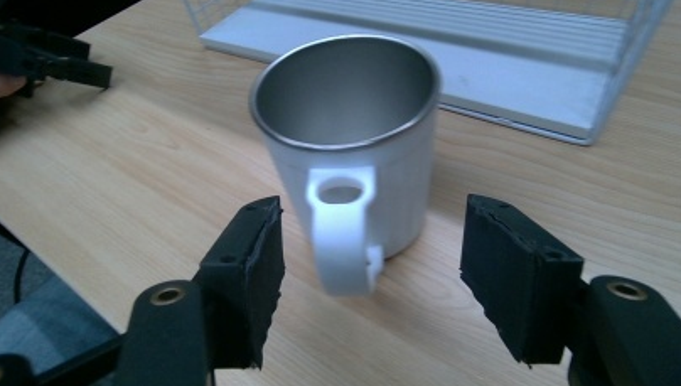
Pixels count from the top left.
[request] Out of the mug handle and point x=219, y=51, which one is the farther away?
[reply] point x=219, y=51
